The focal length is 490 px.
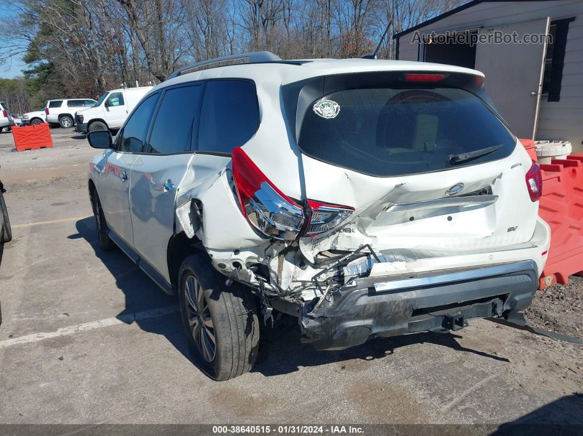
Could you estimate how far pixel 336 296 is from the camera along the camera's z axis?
246cm

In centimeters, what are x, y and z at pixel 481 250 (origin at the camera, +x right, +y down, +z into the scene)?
(111, 19, 285)

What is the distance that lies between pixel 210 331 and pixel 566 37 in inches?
335

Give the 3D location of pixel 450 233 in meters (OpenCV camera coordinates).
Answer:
(0.93, 0.09, 2.83)

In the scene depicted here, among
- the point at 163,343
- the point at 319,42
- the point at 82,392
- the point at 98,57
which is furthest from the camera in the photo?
the point at 98,57

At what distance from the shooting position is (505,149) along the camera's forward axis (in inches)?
119

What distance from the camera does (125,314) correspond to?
427cm

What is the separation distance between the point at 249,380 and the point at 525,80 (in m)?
8.41

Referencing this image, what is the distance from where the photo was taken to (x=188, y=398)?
119 inches

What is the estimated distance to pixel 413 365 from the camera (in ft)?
10.8

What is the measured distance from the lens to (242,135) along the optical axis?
114 inches

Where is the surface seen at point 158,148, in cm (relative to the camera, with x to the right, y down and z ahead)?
(-106, -56, 388)

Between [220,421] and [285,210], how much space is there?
133cm

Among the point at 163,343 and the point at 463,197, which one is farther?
the point at 163,343

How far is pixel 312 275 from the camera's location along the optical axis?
100 inches

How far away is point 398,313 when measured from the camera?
252 cm

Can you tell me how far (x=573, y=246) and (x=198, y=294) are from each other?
3.36m

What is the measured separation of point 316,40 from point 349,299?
92.7ft

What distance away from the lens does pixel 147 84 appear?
114 feet

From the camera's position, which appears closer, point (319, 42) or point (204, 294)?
point (204, 294)

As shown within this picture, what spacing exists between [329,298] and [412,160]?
0.90 meters

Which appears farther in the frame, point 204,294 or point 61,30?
point 61,30

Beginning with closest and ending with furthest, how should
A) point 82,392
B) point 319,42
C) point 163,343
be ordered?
point 82,392 < point 163,343 < point 319,42
